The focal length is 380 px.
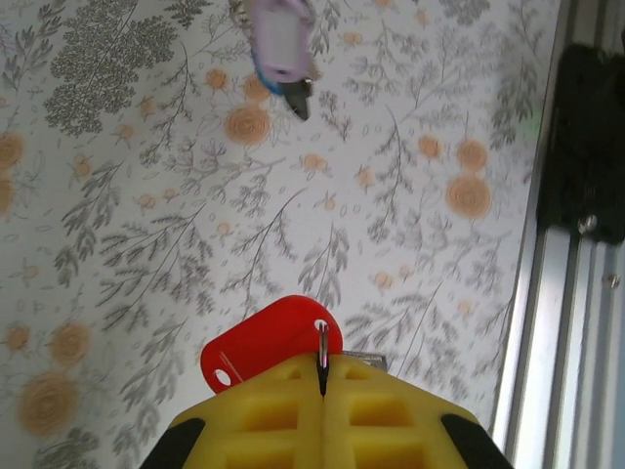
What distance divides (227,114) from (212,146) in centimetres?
3.3

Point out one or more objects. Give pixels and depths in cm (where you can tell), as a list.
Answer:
- red key (269, 342)
- aluminium rail (547, 322): 30.3 cm

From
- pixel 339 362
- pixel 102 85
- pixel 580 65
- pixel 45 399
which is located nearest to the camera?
pixel 339 362

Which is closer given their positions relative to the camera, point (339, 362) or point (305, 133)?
point (339, 362)

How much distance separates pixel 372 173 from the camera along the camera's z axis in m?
0.330

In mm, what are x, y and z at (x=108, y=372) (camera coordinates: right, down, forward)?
(-150, 100, 273)

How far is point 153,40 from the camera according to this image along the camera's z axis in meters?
0.355

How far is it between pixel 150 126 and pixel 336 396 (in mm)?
323

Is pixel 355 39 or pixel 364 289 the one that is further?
pixel 355 39

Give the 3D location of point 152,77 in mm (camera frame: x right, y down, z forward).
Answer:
(-148, -143, 343)

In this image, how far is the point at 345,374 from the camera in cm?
8.0

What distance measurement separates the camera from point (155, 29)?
1.174 ft

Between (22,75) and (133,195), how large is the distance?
6.24 inches

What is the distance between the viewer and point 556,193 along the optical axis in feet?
1.072

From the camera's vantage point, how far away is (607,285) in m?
0.313

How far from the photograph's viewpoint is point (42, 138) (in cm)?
32.1

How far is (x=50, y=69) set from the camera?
1.114 feet

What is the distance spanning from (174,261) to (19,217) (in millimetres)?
131
